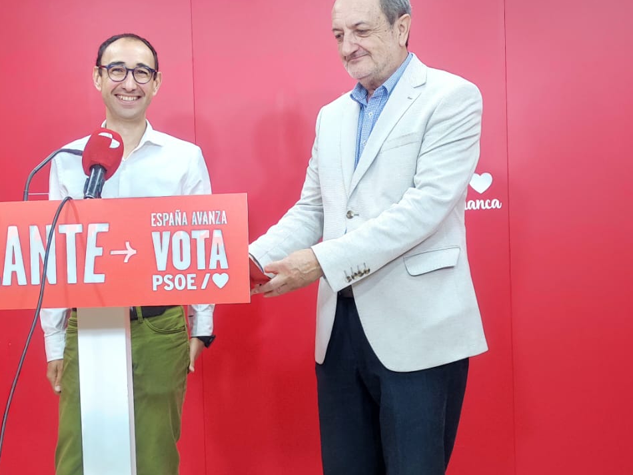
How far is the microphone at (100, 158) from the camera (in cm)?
127.1
